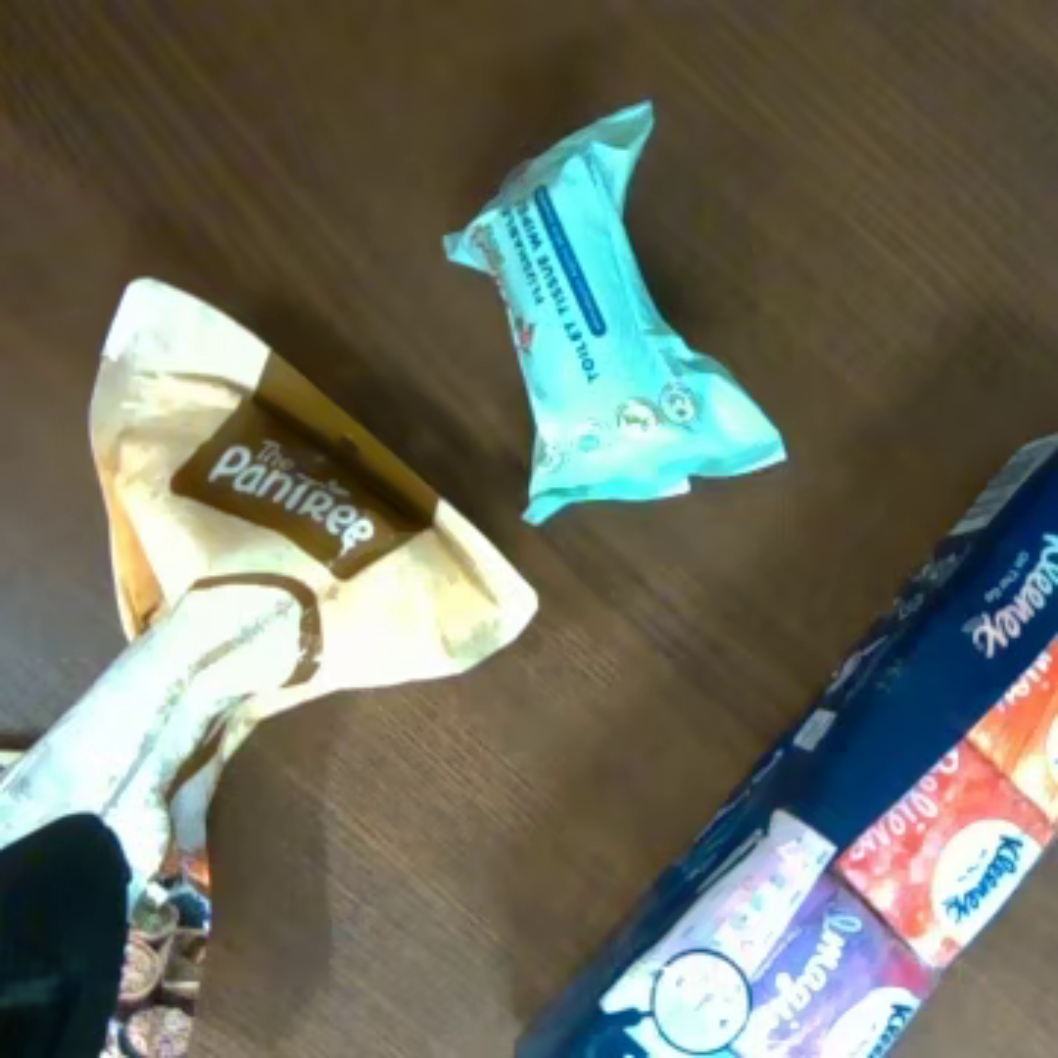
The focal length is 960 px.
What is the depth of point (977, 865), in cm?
27.2
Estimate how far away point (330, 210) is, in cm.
32.2
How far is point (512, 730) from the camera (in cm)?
31.4
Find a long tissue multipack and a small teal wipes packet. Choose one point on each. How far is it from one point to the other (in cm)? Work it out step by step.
Long tissue multipack: at (865, 853), depth ≈ 26.7 cm
Small teal wipes packet: at (648, 421), depth ≈ 28.2 cm
Difference across the image ≈ 13.7 cm
Depth difference = 28.2 − 26.7 = 1.5 cm
Distance = √(difference across the image² + depth difference²) = √(13.7² + 1.5²) = 13.8 cm
